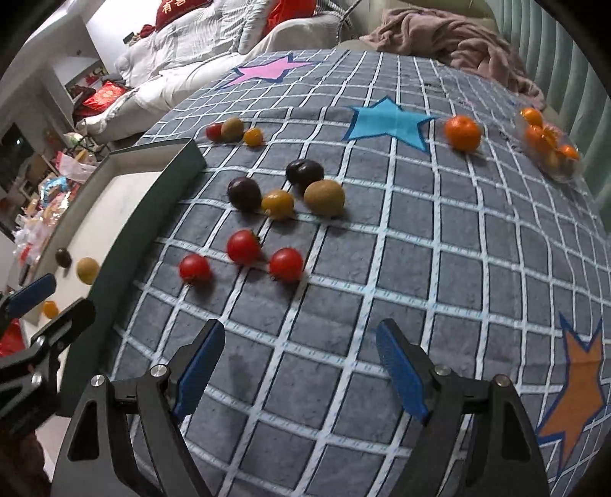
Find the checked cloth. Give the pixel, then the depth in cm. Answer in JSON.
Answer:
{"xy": [382, 306], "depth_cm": 12.6}

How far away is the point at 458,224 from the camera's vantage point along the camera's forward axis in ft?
0.462

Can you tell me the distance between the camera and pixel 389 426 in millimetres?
94

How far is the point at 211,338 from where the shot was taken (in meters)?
0.098

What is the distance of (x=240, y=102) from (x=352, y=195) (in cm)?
26.1

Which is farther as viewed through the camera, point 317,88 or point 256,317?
point 317,88

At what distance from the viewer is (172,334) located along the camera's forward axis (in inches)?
5.40

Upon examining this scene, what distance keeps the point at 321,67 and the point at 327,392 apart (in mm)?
481

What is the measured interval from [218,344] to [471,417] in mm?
146

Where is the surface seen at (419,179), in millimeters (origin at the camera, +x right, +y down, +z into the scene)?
(97, -66, 164)

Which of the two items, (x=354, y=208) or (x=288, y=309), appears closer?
(x=288, y=309)

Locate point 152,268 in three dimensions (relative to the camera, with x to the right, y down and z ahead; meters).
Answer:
(-0.119, 0.006, 0.165)

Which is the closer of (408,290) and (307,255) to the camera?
(408,290)

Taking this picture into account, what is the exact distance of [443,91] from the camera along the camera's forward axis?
9.48 inches

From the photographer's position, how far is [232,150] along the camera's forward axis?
0.727 ft

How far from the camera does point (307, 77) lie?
30.2 centimetres

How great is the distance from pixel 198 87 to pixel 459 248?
1.348 metres

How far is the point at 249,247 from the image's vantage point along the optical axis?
0.142m
